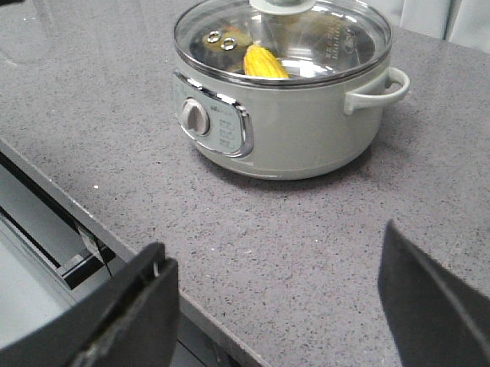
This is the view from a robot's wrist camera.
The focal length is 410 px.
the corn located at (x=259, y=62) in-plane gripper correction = Left: 1.6 cm / up: 0.1 cm.
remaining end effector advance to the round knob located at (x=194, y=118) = 30.9 cm.
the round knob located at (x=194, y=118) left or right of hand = Left.
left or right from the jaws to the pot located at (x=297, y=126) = Right.
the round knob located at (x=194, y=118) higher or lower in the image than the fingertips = Higher.
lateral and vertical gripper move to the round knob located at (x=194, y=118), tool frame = Left: 7.9 cm / down: 4.2 cm.
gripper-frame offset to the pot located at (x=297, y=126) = Right: 2.4 cm / down: 4.3 cm / forward: 28.5 cm.
